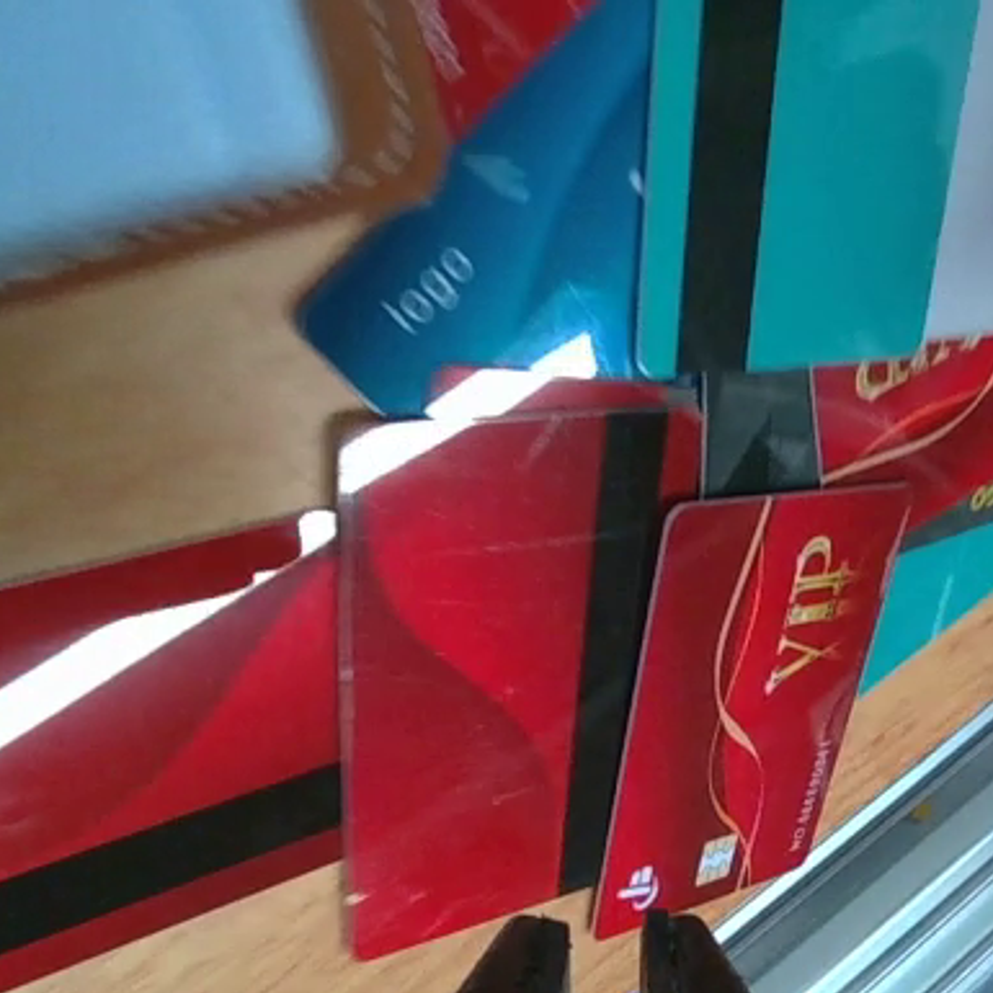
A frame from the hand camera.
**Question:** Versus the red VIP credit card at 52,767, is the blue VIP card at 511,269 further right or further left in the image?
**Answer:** right

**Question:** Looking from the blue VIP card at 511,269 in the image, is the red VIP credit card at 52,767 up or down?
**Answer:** down

